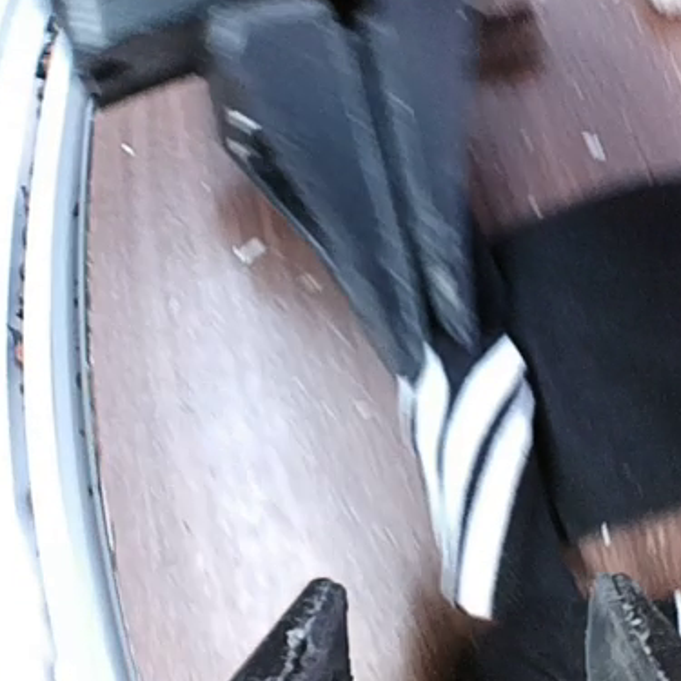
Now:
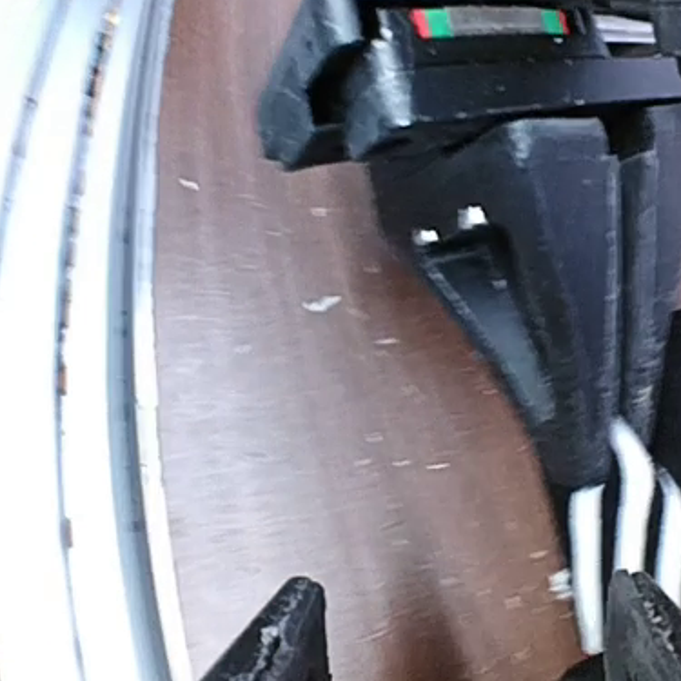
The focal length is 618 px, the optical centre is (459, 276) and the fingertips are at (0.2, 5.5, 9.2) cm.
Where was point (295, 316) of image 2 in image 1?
[225, 265]
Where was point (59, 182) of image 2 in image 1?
[14, 165]
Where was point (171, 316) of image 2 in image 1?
[116, 281]
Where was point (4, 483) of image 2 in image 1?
out of view
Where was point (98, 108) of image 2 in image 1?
[47, 89]
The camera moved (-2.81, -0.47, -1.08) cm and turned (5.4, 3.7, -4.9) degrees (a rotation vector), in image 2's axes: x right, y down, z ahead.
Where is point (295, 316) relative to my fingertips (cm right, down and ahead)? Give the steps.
Same point in image 1: (225, 265)
Lens distortion: small
With the camera's turn undone = (225, 265) rotated by (-5.4, -3.7, 4.9) degrees = (177, 301)
Disparity in x = 177 − 295 = -118 px
Pixels from centre = 177 − 459 = -282 px
Depth = (focal length × move right − pixels from centre × move ahead) ÷ disparity = (618 × (-2.81) − (-282) × (-1.08)) ÷ (-118) = (-1736.58 − 304.56) ÷ (-118) = -2041.14 ÷ (-118) = 17.3 cm
Right of the camera = (x − centre x) × depth ÷ focal length = (295 − 459) × 17.3 ÷ 618 = -4.6 cm
Down from the camera = (y − centre y) × depth ÷ focal length = (316 − 276) × 17.3 ÷ 618 = 1.1 cm
From the fingertips = (right, down, depth) − fingertips = (-4.6, 1.1, 17.3) − (0.2, 5.5, 9.2) = (-4.8, -4.4, 8.1) cm
Is that point where the fingertips would close? no
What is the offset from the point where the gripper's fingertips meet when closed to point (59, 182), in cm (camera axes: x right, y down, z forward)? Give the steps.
Same point in image 1: (14, 165)
Lens distortion: too large to triangulate
Depth by eye ≈ 18.4 cm
Right of the camera ≈ -14.1 cm
Down from the camera ≈ -3.3 cm
From the fingertips = (right, down, depth) − fingertips = (-14.1, -3.3, 18.4) − (0.2, 5.5, 9.2) = (-14.3, -8.8, 9.2) cm
Is that point where the fingertips would close? no
